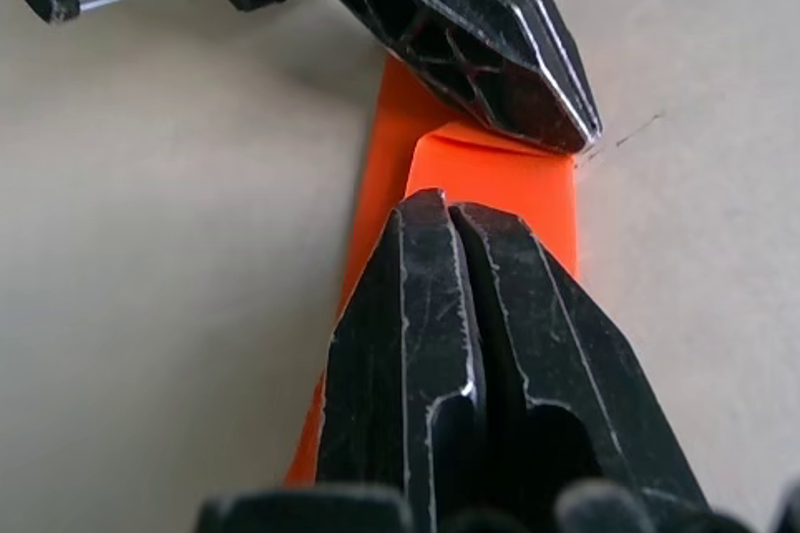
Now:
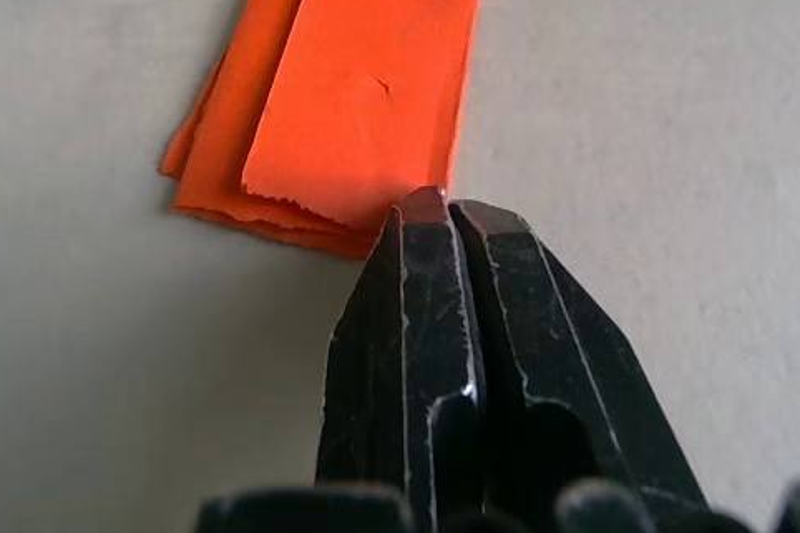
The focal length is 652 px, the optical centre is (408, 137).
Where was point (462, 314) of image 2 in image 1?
on the gripper
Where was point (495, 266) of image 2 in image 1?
on the gripper
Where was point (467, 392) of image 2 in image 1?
on the gripper
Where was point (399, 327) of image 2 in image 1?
on the gripper
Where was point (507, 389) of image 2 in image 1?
on the gripper
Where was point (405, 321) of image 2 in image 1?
on the gripper
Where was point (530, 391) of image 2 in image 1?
on the gripper
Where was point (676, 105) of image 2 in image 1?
out of view
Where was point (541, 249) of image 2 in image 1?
on the gripper
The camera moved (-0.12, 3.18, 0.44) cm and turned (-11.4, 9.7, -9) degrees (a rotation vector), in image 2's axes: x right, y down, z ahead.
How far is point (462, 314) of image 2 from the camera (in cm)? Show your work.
Same point in image 1: it moves with the camera, so can't triangulate
Estimated depth ≈ 6.6 cm
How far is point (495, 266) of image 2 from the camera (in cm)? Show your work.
Same point in image 1: it moves with the camera, so can't triangulate
Estimated depth ≈ 7.3 cm
